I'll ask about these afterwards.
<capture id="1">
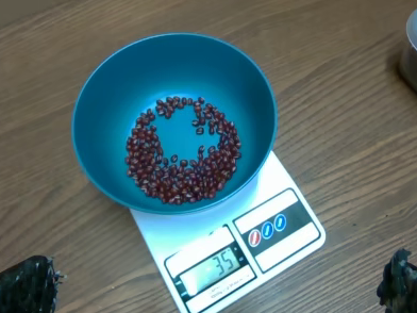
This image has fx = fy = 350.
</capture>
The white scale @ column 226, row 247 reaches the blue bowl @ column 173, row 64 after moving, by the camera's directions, 5.1 centimeters to the left, 17.4 centimeters up and 1.8 centimeters forward.
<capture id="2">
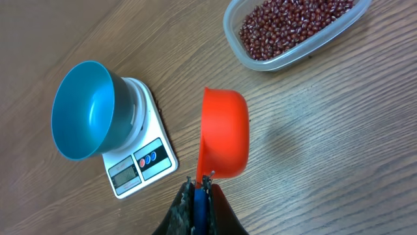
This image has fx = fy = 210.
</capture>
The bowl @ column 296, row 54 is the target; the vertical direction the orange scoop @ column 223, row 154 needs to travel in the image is up.
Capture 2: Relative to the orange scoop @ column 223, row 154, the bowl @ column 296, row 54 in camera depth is farther.
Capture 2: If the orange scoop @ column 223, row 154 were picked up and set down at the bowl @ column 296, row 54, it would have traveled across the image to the right.
